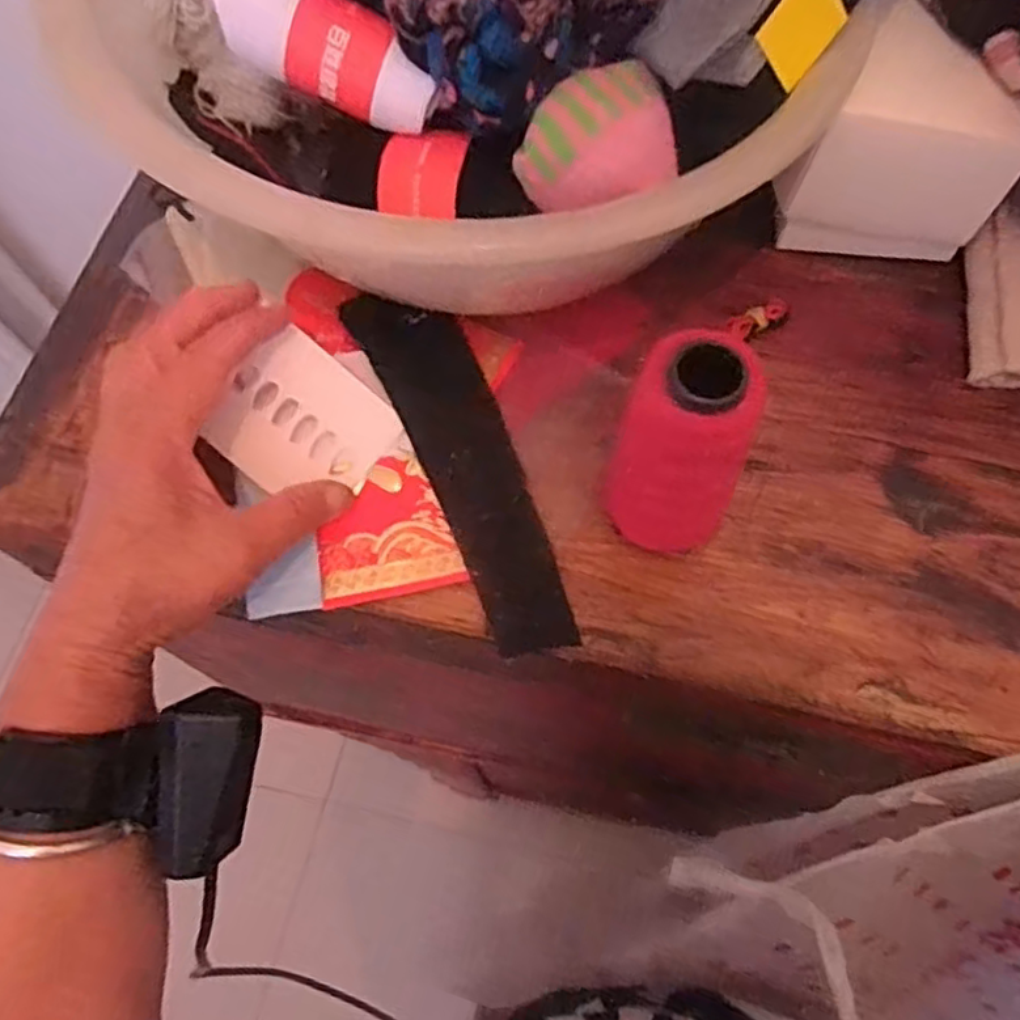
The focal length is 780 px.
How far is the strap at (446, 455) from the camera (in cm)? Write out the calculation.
Edge pixels: (386, 300), (555, 651)
Real span ≈ 17.5 cm
Span in pixels = √((555 − 386)² + (651 − 300)²) = 390 px
Distance = focal length × real span / span in pixels = 780 × 17.5 / 390 = 35.0 cm
